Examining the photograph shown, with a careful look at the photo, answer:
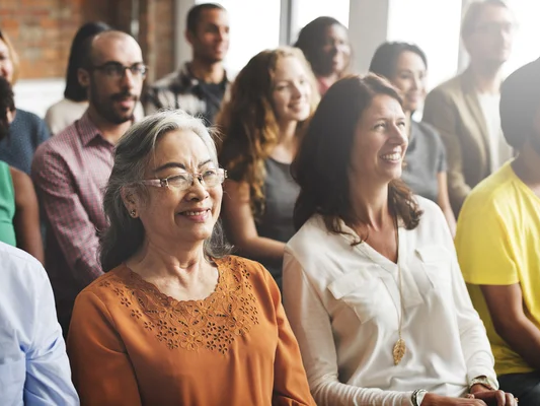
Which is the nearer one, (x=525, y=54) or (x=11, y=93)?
(x=11, y=93)

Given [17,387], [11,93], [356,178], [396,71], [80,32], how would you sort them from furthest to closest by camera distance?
1. [80,32]
2. [396,71]
3. [11,93]
4. [356,178]
5. [17,387]

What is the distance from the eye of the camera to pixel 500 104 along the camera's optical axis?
2.64 m

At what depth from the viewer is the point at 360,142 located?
2.17m

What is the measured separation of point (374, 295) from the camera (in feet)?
6.81

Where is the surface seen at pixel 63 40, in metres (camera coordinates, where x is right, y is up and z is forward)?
(-1.54, 1.21, 6.32)

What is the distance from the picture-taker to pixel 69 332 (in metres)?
1.69

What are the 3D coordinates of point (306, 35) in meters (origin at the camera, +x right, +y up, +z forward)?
(0.16, 0.71, 3.63)

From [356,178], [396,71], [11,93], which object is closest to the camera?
[356,178]

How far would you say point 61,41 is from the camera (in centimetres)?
632

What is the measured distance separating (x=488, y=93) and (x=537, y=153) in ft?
3.55

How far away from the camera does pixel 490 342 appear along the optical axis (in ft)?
8.06

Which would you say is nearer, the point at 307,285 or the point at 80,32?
the point at 307,285

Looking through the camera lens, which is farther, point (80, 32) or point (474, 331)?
point (80, 32)

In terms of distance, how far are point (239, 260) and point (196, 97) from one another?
2357 mm

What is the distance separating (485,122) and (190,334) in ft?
6.97

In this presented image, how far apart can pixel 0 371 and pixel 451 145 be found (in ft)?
7.76

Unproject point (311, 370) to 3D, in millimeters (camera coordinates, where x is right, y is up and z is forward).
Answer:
(98, -398, 2019)

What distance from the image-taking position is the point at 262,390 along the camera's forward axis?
5.83ft

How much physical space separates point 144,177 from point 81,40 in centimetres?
243

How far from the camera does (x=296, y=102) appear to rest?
2941 mm

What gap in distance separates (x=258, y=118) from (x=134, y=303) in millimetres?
1317

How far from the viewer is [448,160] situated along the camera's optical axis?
342 centimetres
